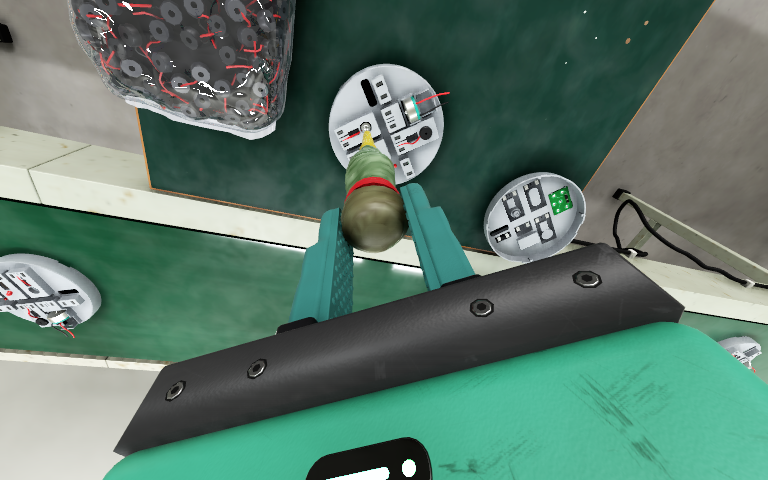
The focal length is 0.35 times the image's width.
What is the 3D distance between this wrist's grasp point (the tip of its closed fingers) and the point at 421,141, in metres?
0.202

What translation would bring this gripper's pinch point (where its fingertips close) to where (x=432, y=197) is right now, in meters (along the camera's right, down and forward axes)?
(0.070, -0.044, 0.241)

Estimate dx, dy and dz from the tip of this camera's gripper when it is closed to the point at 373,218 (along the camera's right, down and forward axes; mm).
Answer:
(0, 5, -26)

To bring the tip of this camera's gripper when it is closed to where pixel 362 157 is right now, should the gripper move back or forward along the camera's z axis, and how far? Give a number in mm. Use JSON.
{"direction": "forward", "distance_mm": 22}

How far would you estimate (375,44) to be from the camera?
29.1 cm

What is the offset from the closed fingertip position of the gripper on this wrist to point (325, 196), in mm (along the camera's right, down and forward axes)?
(-72, -43, 228)

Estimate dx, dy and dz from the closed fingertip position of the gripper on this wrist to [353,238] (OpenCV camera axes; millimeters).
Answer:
(-9, 13, -20)

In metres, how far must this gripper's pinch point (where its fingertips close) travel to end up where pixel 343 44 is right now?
0.230

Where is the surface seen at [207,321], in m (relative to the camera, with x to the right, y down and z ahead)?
(-0.300, 0.139, 0.492)

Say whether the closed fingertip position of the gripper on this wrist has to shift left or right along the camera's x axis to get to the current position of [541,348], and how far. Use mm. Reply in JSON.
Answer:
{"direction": "right", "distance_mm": 32}

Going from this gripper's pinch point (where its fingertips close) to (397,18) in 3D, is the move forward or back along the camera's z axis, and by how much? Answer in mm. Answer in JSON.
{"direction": "forward", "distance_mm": 129}

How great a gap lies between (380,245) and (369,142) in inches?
5.13

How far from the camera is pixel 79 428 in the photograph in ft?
4.231

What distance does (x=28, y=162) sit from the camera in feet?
1.113

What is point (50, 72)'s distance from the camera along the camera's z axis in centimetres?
88.9

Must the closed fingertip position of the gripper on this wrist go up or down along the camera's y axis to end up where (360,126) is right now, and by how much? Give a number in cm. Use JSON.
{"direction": "up", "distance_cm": 10.9}

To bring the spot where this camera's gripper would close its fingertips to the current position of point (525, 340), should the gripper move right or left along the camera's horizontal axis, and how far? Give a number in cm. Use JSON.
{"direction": "right", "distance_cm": 2.9}

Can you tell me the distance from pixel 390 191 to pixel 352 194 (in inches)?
0.70

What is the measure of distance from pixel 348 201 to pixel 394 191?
2.2 cm

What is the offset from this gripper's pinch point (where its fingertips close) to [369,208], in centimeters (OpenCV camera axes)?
(-0.2, 0.0, -2.7)
